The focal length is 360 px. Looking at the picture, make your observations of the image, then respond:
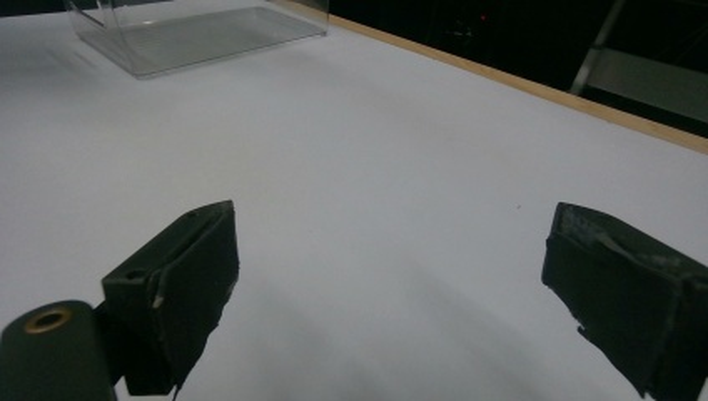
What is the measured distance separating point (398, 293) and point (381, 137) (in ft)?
0.48

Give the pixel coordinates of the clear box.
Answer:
[192, 32]

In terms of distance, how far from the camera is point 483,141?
0.989ft

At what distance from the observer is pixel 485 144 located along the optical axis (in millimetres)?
297

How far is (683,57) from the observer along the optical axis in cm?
150.2

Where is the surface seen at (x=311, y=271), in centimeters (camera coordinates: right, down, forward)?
(-2.1, 3.6, 18.9)

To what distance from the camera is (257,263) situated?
190 millimetres

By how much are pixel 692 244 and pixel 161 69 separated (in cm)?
44.6

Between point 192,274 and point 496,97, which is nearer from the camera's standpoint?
point 192,274

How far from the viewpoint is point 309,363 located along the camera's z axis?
0.15 m

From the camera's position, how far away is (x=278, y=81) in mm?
358

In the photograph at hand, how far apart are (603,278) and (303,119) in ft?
0.87

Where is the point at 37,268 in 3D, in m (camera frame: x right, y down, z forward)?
(-0.155, 0.033, 0.178)

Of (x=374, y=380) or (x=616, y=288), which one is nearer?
(x=616, y=288)

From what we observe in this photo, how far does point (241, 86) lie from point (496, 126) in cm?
23.9

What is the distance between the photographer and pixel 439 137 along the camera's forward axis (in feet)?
0.99

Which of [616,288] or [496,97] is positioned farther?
[496,97]

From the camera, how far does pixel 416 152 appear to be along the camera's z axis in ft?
0.92
